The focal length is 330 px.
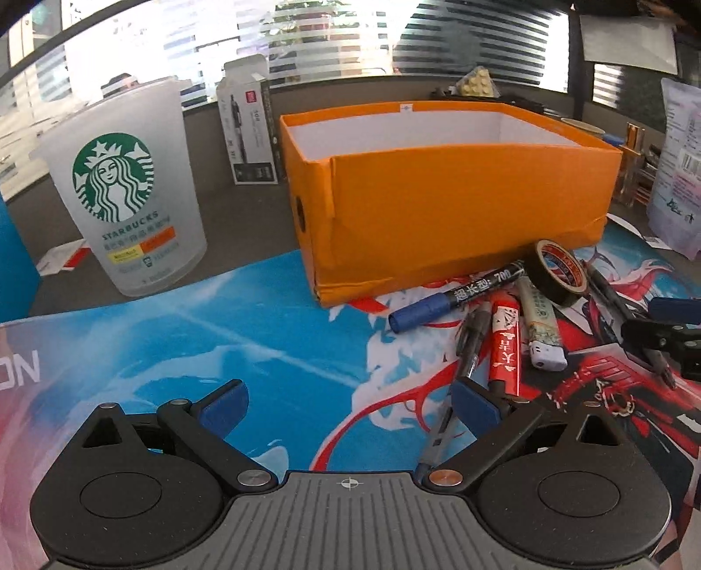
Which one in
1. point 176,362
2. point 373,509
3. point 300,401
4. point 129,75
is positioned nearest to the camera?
point 373,509

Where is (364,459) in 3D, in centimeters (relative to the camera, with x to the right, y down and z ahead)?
(0.6, 7.5, 14.5)

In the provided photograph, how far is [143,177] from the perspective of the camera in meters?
0.200

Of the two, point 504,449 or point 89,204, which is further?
point 89,204

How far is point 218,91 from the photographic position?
34.0 cm

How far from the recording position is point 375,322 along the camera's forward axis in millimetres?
213

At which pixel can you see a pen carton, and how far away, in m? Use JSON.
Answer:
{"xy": [250, 132], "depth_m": 0.370}

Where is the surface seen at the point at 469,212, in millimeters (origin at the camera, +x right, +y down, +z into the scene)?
(76, -59, 198)

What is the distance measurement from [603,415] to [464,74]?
58.0cm

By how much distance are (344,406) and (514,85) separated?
63.2 centimetres

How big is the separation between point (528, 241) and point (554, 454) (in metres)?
0.208

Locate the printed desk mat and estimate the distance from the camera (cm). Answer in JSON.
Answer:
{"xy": [263, 333], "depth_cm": 21.2}

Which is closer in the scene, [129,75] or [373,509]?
[373,509]

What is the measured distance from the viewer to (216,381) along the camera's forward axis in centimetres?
18.5

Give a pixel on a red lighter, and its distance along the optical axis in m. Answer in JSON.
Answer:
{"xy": [504, 347], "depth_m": 0.175}

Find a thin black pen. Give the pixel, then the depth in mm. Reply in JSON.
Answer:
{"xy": [471, 338], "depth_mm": 183}

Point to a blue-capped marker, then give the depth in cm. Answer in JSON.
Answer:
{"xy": [456, 296], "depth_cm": 20.6}

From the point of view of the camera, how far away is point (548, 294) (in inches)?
7.93

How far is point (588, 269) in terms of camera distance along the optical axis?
226 millimetres

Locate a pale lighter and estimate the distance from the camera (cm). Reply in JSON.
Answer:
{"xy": [541, 325], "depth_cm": 18.5}

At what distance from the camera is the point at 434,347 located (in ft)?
0.635

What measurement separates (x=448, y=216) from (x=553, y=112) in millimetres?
555

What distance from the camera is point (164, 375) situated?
0.619 feet
